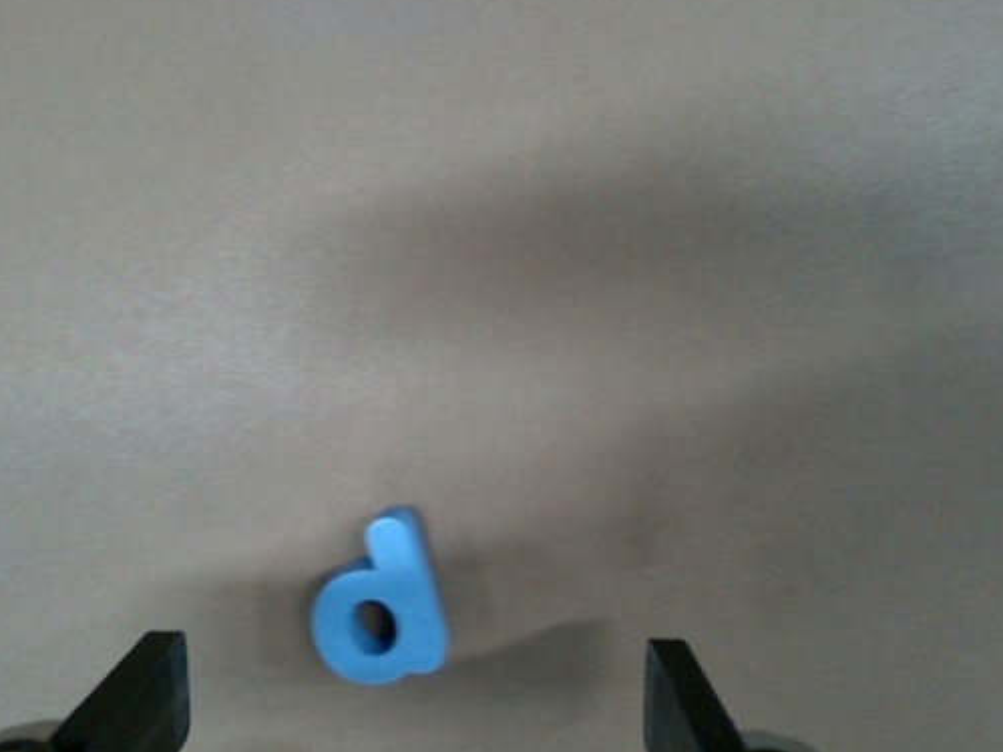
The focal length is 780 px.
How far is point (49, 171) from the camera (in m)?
0.158
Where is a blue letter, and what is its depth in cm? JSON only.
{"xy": [394, 578], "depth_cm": 15.7}
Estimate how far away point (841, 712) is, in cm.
16.2
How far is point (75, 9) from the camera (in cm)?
15.4
